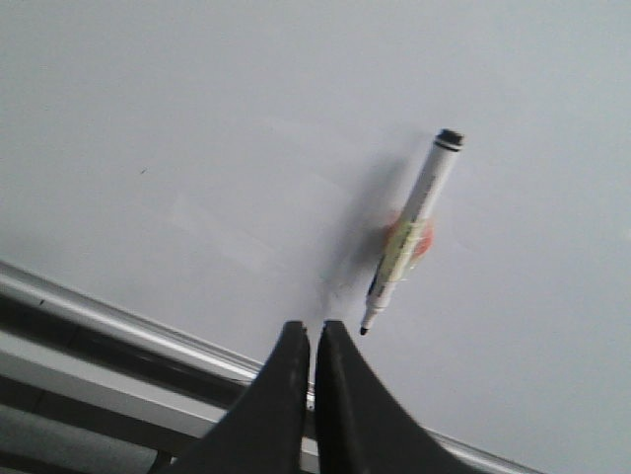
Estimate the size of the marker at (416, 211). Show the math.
True size ≈ 13.4 cm
Opposite edges: (363, 334), (452, 130)
Size in the image = √((452 − 363)² + (334 − 130)²) = 223 px
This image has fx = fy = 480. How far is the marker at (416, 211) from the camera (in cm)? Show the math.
Depth = focal length × true size ÷ size in the image = 480 × 13.4 ÷ 223 = 28.8 cm
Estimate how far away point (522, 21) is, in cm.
25.9
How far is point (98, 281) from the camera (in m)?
0.284
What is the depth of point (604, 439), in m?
0.419
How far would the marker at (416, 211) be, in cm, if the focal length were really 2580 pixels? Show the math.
Depth = focal length × true size ÷ size in the image = 2580 × 13.4 ÷ 223 = 155.0 cm
